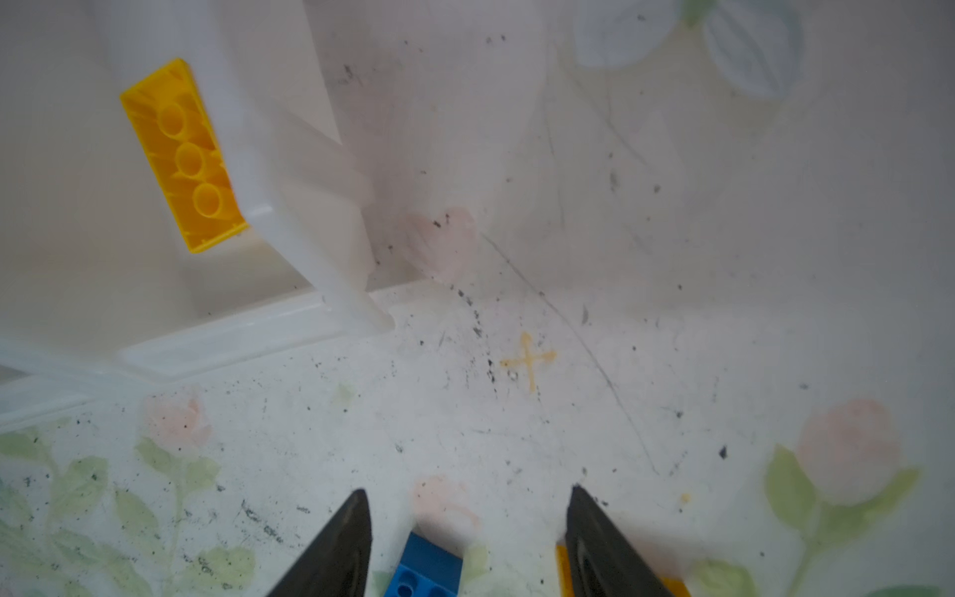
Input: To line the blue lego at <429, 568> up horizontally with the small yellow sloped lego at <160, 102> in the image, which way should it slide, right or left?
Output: left
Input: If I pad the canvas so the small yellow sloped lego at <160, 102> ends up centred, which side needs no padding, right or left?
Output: right
